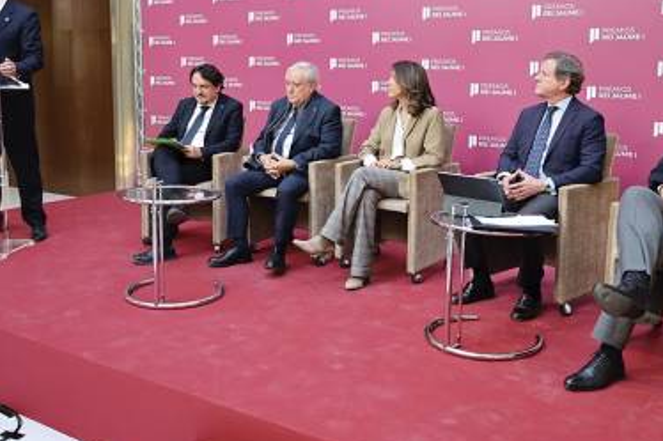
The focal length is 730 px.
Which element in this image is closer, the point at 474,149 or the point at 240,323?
the point at 240,323

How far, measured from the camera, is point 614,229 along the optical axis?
2.66 metres

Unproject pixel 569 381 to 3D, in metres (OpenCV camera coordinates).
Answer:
(0.76, 0.51, 2.38)

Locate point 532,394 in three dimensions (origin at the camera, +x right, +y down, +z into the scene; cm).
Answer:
(63, 54, 235)

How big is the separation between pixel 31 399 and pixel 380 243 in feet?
6.15

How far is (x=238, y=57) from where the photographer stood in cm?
526

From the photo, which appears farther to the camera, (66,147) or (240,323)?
(66,147)

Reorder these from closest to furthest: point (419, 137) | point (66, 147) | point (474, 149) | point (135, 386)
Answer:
point (135, 386) → point (419, 137) → point (474, 149) → point (66, 147)

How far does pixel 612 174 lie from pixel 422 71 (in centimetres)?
114

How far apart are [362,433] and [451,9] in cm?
291

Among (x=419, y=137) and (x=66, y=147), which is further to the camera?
(x=66, y=147)

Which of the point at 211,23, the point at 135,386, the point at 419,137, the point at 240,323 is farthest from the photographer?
the point at 211,23

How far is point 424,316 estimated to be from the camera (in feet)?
10.1

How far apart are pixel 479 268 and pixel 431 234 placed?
405mm

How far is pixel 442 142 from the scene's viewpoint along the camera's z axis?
3.62 metres

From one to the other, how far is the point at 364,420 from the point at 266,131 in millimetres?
2236

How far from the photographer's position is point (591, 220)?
3143 millimetres

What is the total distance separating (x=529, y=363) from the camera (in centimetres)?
260

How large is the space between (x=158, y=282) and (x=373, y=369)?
1132 mm

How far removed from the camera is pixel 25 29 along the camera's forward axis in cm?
406

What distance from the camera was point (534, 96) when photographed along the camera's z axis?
4008mm

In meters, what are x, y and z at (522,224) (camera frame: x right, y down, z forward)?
(0.67, 0.01, 2.59)

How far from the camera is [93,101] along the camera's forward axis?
6.77 metres
